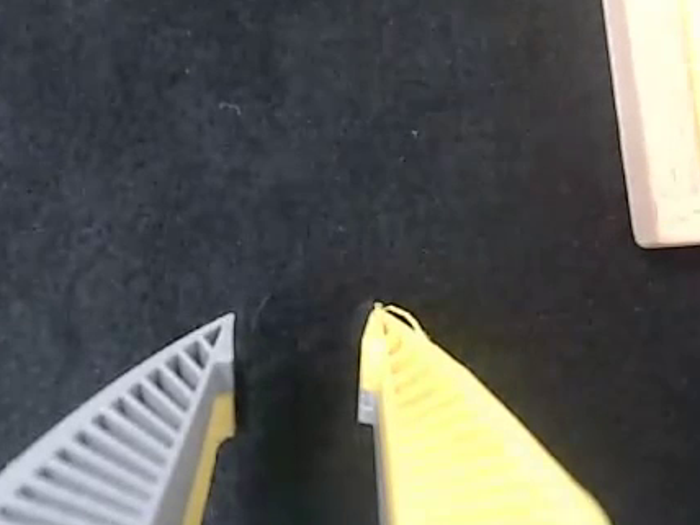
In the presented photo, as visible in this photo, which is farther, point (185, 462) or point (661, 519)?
point (661, 519)

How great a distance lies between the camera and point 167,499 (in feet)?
0.296

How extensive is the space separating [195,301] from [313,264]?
0.022m

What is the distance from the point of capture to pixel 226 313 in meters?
0.134

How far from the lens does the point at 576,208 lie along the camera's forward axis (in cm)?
13.8

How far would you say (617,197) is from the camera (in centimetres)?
13.8

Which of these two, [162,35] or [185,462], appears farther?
[162,35]

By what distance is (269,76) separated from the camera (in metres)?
0.135

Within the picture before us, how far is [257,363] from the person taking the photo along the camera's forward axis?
0.134m

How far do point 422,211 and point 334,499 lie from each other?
0.175ft

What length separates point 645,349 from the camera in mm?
138

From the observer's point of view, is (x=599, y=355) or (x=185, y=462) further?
(x=599, y=355)

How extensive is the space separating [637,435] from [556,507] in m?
0.055

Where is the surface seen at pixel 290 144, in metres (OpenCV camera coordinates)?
(-0.011, -0.022, 0.135)

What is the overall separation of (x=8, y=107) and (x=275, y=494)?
0.281 feet

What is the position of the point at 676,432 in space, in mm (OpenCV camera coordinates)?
(56, 29, 139)

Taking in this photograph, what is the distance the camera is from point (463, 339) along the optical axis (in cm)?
13.6

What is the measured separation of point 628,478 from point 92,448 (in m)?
0.092

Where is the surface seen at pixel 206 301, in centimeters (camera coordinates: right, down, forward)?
(-2.6, 0.7, 13.3)

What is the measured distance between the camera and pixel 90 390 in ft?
0.432

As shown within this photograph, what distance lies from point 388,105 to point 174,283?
0.051 m
